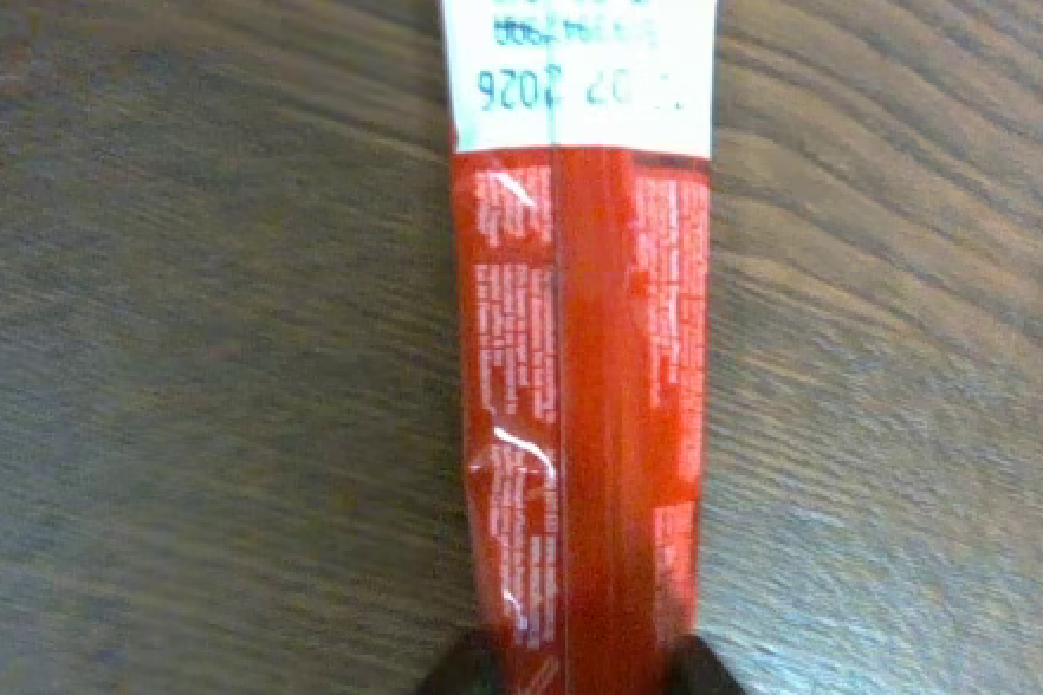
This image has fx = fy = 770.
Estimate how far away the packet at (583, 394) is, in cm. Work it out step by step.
Real size ≈ 2.8 cm
Opposite edges: (464, 394), (703, 394)
Apparent size = 703 - 464 = 239 px
Distance = focal length · real size / apparent size = 770 · 2.8 / 239 = 9.0 cm
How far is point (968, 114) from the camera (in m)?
0.11
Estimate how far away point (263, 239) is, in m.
0.09
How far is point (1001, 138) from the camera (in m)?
0.11
